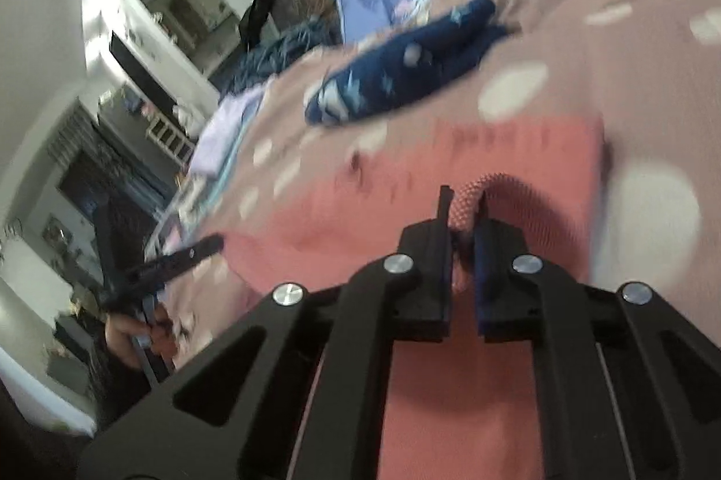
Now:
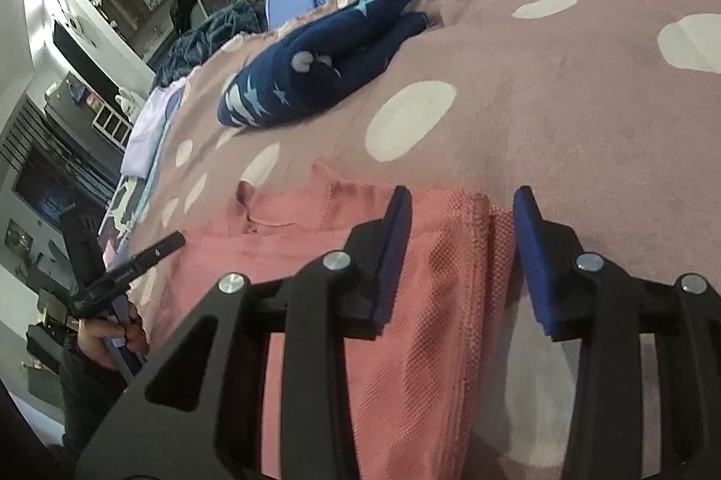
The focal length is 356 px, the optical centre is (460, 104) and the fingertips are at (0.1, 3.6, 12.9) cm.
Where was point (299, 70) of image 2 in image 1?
[408, 63]
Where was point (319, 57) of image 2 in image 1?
[425, 53]
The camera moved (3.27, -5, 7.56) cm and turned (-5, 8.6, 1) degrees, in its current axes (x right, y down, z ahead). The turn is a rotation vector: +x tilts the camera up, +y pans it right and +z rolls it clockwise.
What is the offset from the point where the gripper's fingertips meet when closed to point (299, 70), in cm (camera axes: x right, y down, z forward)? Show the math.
Same point in image 1: (408, 63)
Lens distortion: too large to triangulate
Estimated depth ≈ 31.5 cm
Right of the camera ≈ -15.4 cm
Down from the camera ≈ -3.3 cm
From the fingertips = (right, down, depth) − fingertips = (-15.4, -3.3, 31.5) − (0.1, 3.6, 12.9) = (-15.5, -6.9, 18.6) cm
Would the fingertips close on that exact spot? no
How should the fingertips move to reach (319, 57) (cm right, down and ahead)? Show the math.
Same point in image 1: (425, 53)
Lens distortion: too large to triangulate
Estimated depth ≈ 33.1 cm
Right of the camera ≈ -14.0 cm
Down from the camera ≈ -4.6 cm
From the fingertips = (right, down, depth) − fingertips = (-14.0, -4.6, 33.1) − (0.1, 3.6, 12.9) = (-14.1, -8.2, 20.2) cm
Would the fingertips close on that exact spot? no
